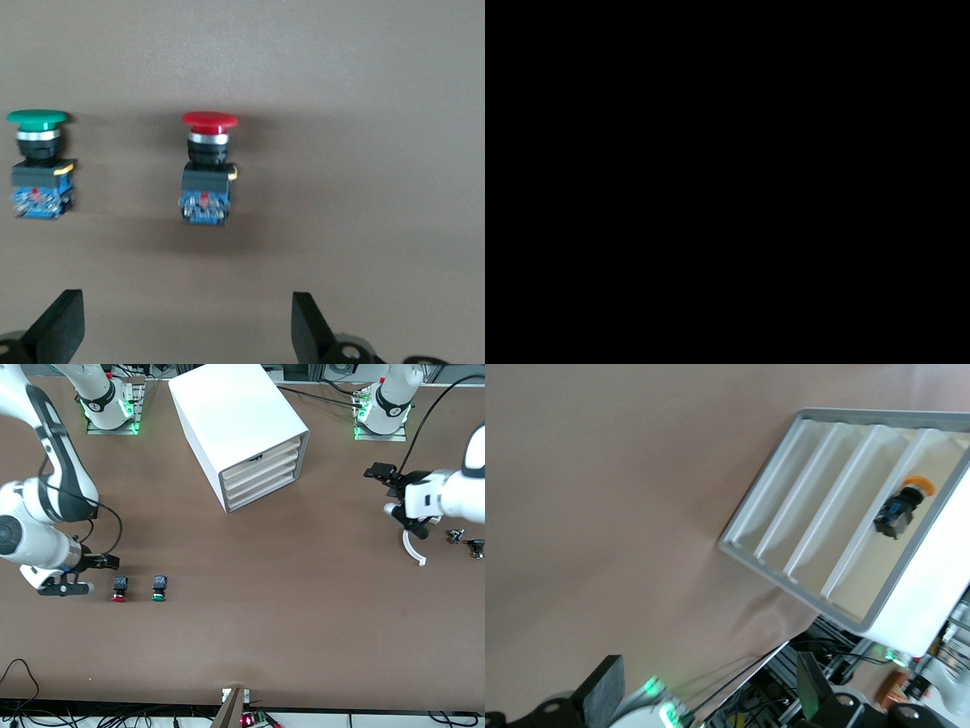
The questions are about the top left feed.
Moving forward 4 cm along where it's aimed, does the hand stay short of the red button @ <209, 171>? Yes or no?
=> yes
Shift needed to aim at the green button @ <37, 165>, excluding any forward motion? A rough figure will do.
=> left by 12 cm / up by 5 cm
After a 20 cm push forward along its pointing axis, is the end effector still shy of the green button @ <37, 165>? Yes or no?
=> no
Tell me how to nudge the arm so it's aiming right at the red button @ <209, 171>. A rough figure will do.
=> right by 1 cm / up by 5 cm
